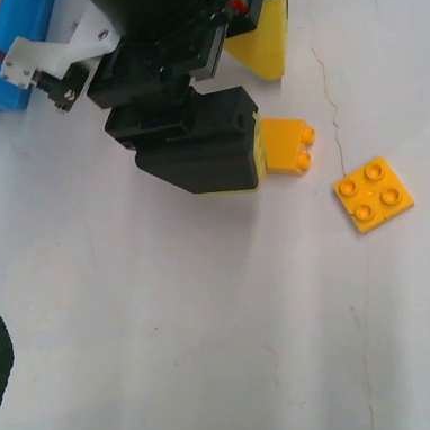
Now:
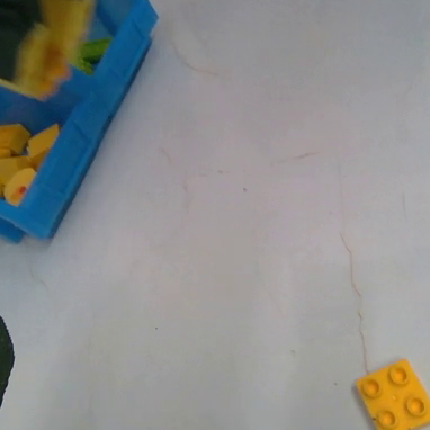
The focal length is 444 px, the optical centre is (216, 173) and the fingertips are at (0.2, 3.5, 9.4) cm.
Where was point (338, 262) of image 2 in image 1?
[310, 77]
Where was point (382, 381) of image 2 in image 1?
[358, 180]
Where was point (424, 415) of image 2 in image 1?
[399, 203]
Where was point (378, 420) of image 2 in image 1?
[356, 214]
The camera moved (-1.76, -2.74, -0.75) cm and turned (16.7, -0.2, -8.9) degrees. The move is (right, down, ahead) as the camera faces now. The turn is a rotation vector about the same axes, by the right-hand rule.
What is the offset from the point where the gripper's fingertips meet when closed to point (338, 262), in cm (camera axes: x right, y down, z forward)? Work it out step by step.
Same point in image 1: (310, 77)
Lens distortion: small
Without the rotation = (310, 77) rotated by (-16.7, 0.2, 8.9) degrees = (314, 223)
Parallax in y = 223 − 262 = -39 px
Pixels from centre = 223 − 173 = 50 px
Depth = (focal length × move down − pixels from centre × move ahead) ÷ parallax = (444 × (-2.74) − 50 × (-0.75)) ÷ (-39) = (-1216.56 − (-37.5)) ÷ (-39) = -1179.06 ÷ (-39) = 30.2 cm
Right of the camera = (x − centre x) × depth ÷ focal length = (338 − 216) × 30.2 ÷ 444 = 8.3 cm
Down from the camera = (y − centre y) × depth ÷ focal length = (262 − 173) × 30.2 ÷ 444 = 6.1 cm
From the fingertips = (right, down, depth) − fingertips = (8.3, 6.1, 30.2) − (0.2, 3.5, 9.4) = (8.1, 2.6, 20.8) cm
Is that point where the fingertips would close? no
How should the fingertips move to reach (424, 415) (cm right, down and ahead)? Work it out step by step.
Same point in image 1: (399, 203)
Lens distortion: too large to triangulate
Estimated depth ≈ 22.3 cm
Right of the camera ≈ 10.6 cm
Down from the camera ≈ 12.3 cm
From the fingertips = (right, down, depth) − fingertips = (10.6, 12.3, 22.3) − (0.2, 3.5, 9.4) = (10.4, 8.8, 12.9) cm
Is that point where the fingertips would close? no
